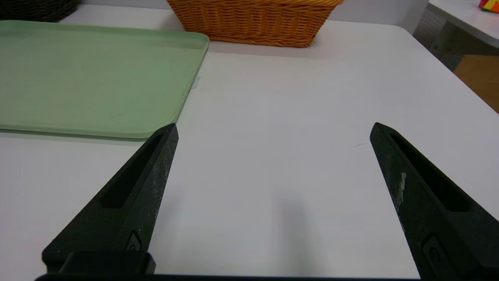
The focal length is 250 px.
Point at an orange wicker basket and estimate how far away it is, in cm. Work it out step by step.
Pixel: (253, 21)
Edges: (181, 24), (323, 24)
Size in pixels = 323 - 181 = 142 px
True size ~ 23.6 cm
Depth = focal length * true size / size in pixels = 250 * 23.6 / 142 = 41.5 cm
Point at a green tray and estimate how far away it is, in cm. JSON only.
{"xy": [90, 77], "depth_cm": 33.4}
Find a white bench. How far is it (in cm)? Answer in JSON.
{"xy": [296, 116], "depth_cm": 29.6}
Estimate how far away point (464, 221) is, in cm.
6.7
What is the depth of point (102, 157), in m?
0.237
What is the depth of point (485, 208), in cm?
21.6
